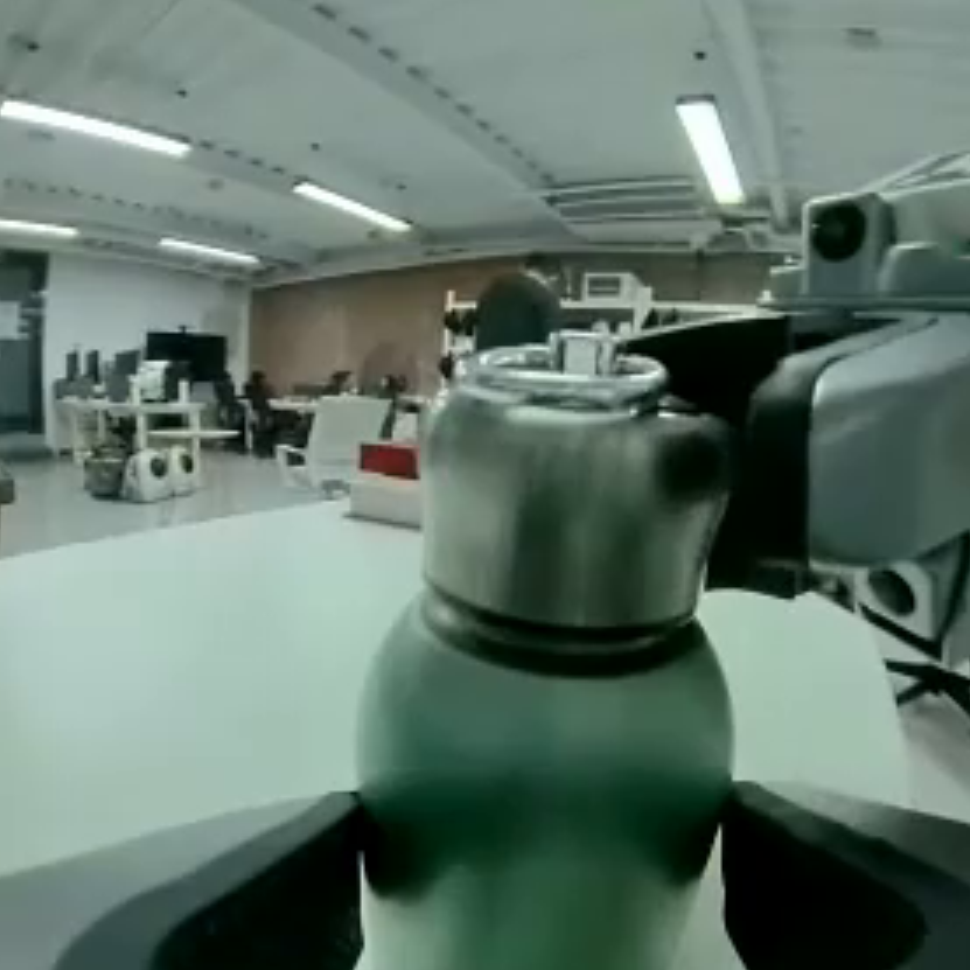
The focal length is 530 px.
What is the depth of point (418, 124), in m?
3.220
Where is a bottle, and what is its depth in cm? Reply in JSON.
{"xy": [544, 709], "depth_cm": 8.2}
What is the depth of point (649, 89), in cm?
261.9
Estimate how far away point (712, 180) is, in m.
2.985
